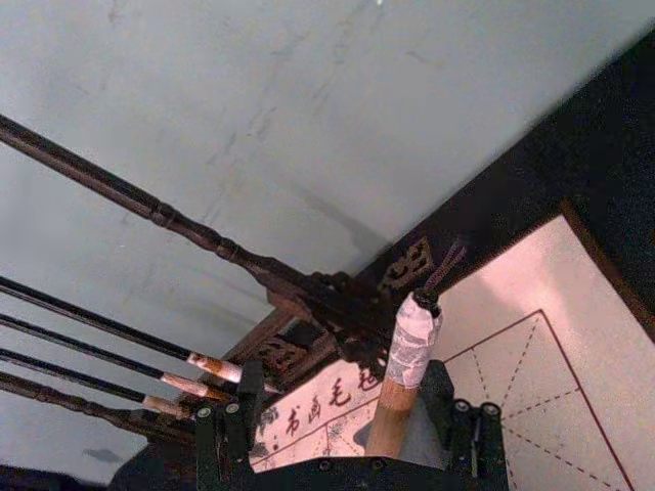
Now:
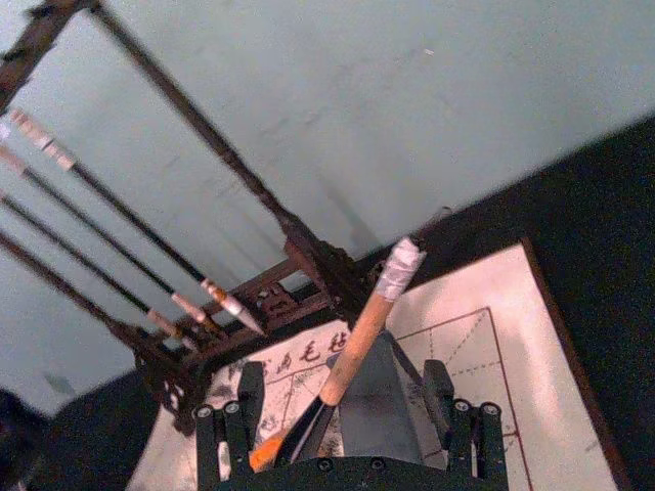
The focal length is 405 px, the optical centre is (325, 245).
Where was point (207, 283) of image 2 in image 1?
[194, 359]
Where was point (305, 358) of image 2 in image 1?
[335, 402]
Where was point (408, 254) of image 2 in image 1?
[420, 324]
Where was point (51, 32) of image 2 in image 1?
out of view
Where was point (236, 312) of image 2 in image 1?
[238, 379]
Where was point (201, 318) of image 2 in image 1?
[201, 392]
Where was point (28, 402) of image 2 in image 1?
[81, 477]
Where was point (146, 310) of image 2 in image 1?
[141, 398]
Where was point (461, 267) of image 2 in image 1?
[490, 258]
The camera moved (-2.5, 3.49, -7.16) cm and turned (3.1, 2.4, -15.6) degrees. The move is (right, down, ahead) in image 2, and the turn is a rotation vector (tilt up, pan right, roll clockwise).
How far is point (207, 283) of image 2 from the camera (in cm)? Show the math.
In image 1: (194, 359)
Lens distortion: small
Without the rotation = (194, 359) rotated by (-3.1, -2.4, 15.6) degrees = (143, 342)
Shift in x = 143 - 207 = -64 px
Pixels from centre = 143 - 325 = -182 px
Depth = (focal length * move right - pixels from centre * move ahead) / shift = (405 * (-2.5) - (-182) * (-7.16)) / (-64) = (-1012.5 - 1303.12) / (-64) = -2315.62 / (-64) = 36.2 cm
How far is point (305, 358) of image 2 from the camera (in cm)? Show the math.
In image 1: (335, 402)
Lens distortion: small
Without the rotation = (335, 402) rotated by (-3.1, -2.4, 15.6) degrees = (272, 422)
Shift in y = 422 - 358 = 64 px
Pixels from centre = 422 - 245 = 177 px
Depth = (focal length * move down - pixels from centre * move ahead) / shift = (405 * 3.49 - 177 * (-7.16)) / 64 = (1413.45 - (-1267.32)) / 64 = 2680.77 / 64 = 41.9 cm
